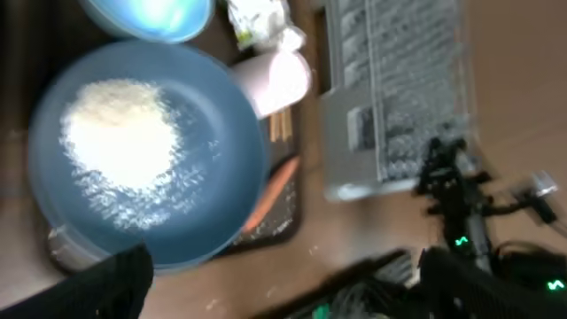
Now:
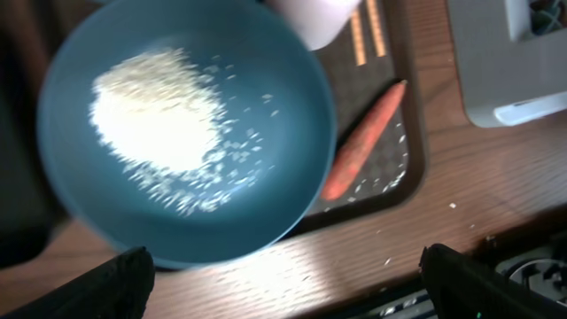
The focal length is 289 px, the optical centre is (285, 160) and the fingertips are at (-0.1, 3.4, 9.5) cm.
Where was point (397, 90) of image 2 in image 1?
[294, 161]
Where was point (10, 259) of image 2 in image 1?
out of view
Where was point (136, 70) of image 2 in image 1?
[119, 91]
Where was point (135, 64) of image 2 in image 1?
[119, 86]
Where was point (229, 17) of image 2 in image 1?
[207, 80]
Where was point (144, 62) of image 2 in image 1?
[126, 87]
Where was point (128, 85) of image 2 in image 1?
[109, 100]
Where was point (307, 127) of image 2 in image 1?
[243, 170]
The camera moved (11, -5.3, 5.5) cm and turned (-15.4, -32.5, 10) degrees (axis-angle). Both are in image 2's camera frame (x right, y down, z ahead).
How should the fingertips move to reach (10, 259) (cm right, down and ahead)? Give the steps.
Same point in image 1: out of view, so can't triangulate
Depth by eye ≈ 22.0 cm
Right of the camera ≈ -21.3 cm
Down from the camera ≈ 7.6 cm
From the fingertips = (right, down, depth) - fingertips = (-21.3, 7.6, 22.0) - (-0.1, 3.4, 9.5) = (-21.2, 4.2, 12.5) cm
Would the fingertips close on that exact spot? no
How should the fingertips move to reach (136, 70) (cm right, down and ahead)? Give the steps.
Same point in image 1: (119, 91)
Lens distortion: small
Corrected for the turn = (119, 91) rotated by (15.4, 32.5, -10) degrees = (278, 33)
Disparity in x = 278 - 136 = 142 px
Pixels from centre = 278 - 285 = -7 px
Depth = (focal length · move right - pixels from centre · move ahead) / disparity = (289 · 11 - (-7) · 5.5) / 142 = (3179 - (-38.5)) / 142 = 3217.5 / 142 = 22.7 cm
Right of the camera = (x - centre x) · depth / focal length = (136 - 285) · 22.7 / 289 = -11.7 cm
Down from the camera = (y - centre y) · depth / focal length = (70 - 160) · 22.7 / 289 = -7.1 cm
From the fingertips = (right, down, depth) - fingertips = (-11.7, -7.1, 22.7) - (-0.1, 3.4, 9.5) = (-11.6, -10.5, 13.2) cm
Would the fingertips close on that exact spot? no
